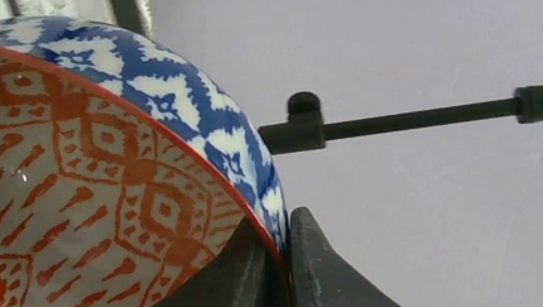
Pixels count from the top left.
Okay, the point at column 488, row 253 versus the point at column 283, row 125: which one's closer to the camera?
the point at column 283, row 125
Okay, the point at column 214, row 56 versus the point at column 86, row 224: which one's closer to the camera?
the point at column 86, row 224
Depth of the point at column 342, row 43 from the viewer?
approx. 53 cm
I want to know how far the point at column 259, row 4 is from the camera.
approx. 54 cm
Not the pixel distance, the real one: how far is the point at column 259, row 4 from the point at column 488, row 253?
approx. 32 cm
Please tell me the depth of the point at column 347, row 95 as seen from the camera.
approx. 53 cm
